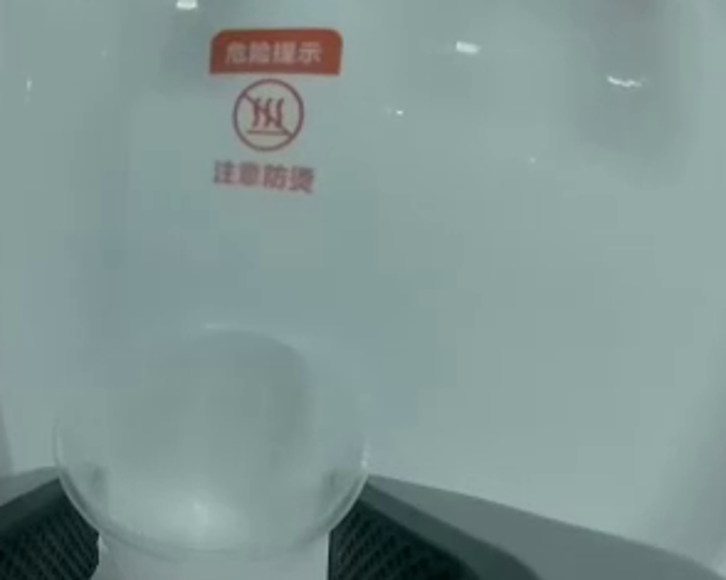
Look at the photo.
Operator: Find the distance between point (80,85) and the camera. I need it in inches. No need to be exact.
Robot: About 3 in from the camera.
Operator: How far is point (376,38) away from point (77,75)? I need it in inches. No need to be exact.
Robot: About 3 in apart.
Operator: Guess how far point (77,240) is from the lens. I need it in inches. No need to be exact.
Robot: The depth is 4 in.
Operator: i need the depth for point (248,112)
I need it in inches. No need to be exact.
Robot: About 4 in.
